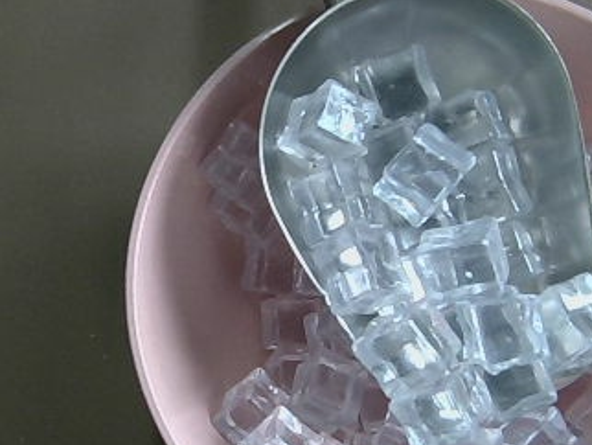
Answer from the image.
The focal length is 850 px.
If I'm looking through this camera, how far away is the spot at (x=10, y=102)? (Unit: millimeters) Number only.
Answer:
376
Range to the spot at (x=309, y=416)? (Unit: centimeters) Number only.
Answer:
29.7
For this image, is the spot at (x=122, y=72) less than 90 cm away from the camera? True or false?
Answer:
True.
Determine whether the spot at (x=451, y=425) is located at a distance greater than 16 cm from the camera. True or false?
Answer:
True.
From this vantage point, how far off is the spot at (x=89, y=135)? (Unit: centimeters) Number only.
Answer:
37.4
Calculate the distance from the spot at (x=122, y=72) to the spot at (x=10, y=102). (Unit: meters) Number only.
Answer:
0.052
